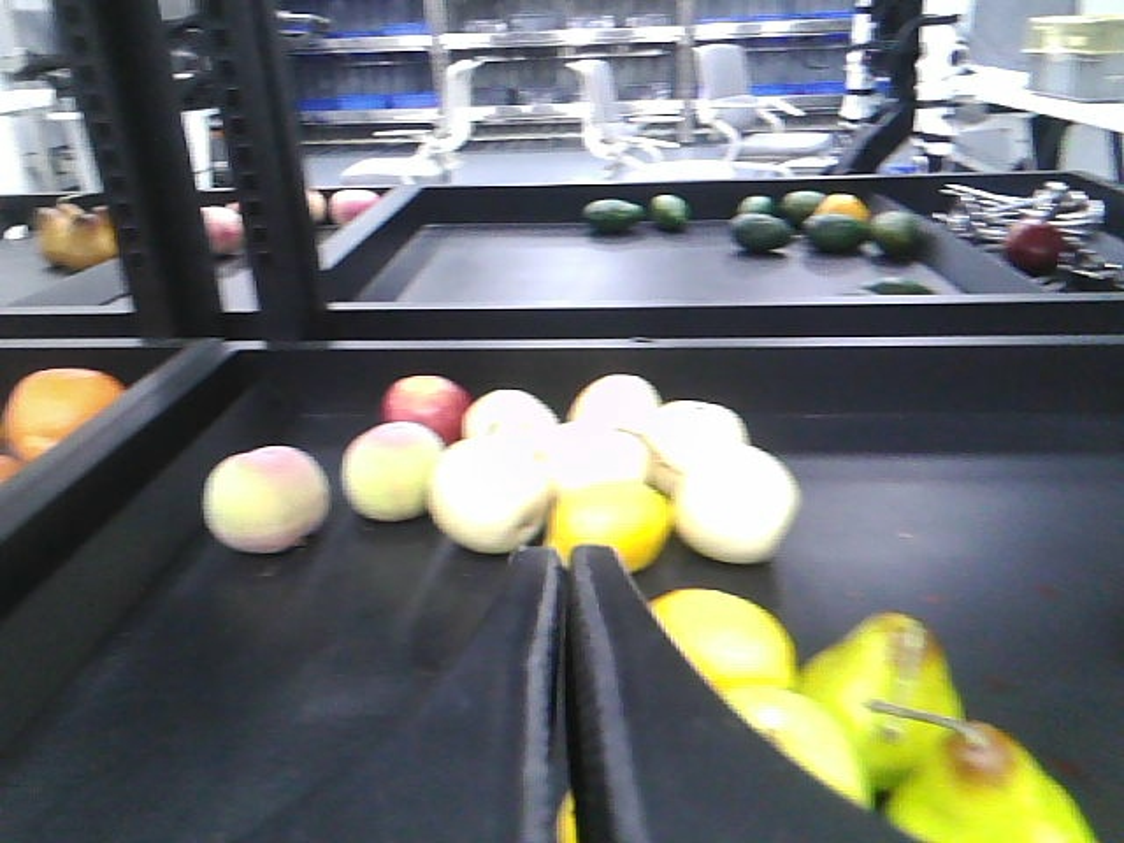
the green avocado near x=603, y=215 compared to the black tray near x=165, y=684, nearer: the black tray
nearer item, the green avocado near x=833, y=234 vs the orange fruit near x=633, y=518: the orange fruit
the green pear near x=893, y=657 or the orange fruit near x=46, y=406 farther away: the orange fruit
